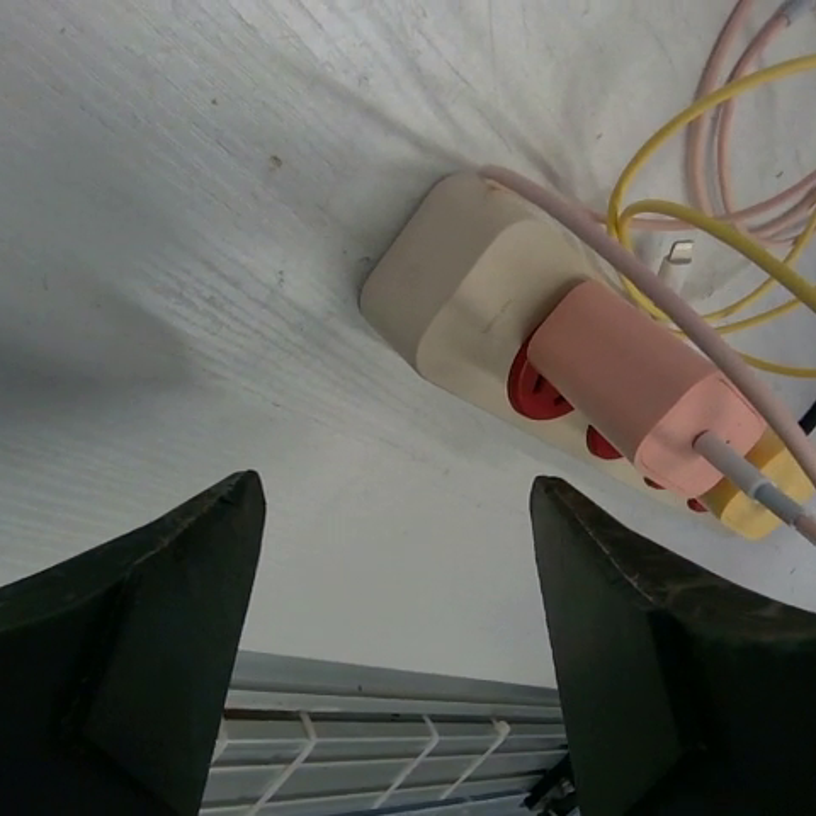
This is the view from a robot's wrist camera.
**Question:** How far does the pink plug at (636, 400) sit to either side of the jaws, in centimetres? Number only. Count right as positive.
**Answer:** 5.1

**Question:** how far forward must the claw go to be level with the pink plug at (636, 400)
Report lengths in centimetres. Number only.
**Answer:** 1.0

